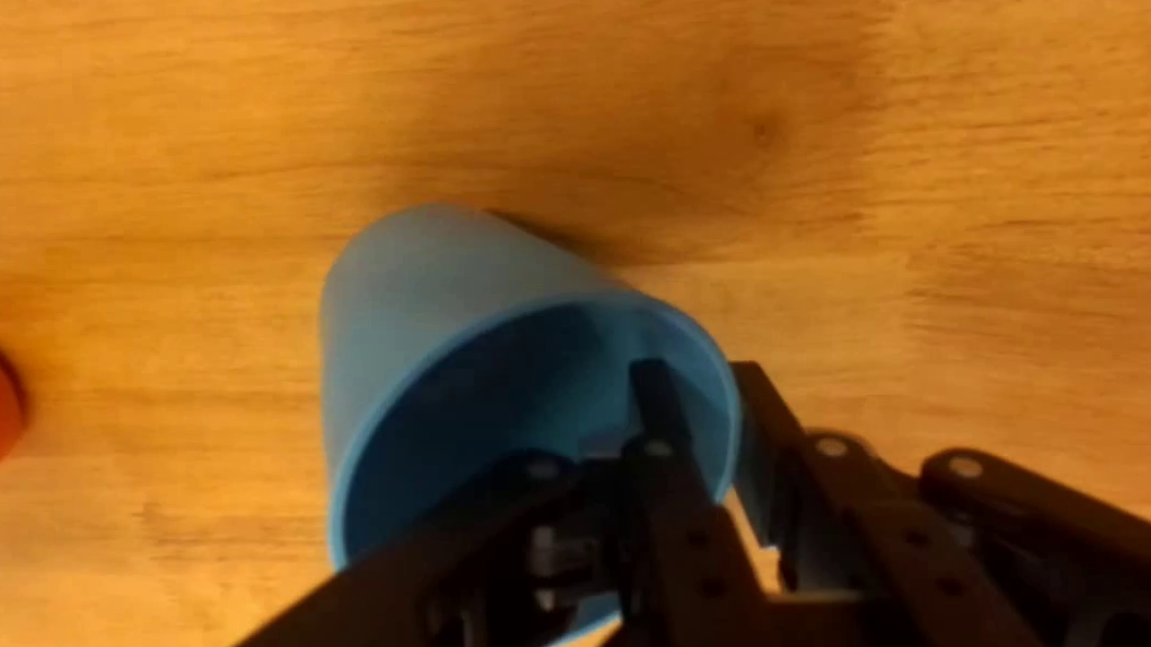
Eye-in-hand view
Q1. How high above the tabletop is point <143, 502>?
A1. 0.000 metres

